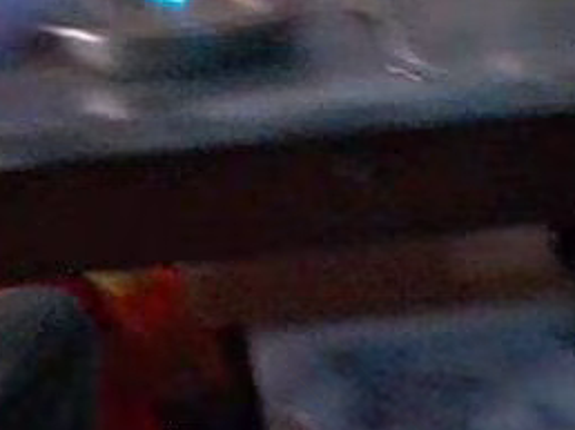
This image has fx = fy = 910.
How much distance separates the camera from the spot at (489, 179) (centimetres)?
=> around 43.5 centimetres
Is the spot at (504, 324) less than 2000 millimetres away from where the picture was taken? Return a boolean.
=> true
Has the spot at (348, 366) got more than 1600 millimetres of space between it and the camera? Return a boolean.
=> false
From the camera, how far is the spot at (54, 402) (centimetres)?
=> around 8.7 centimetres
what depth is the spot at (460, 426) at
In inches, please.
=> around 34.1 inches
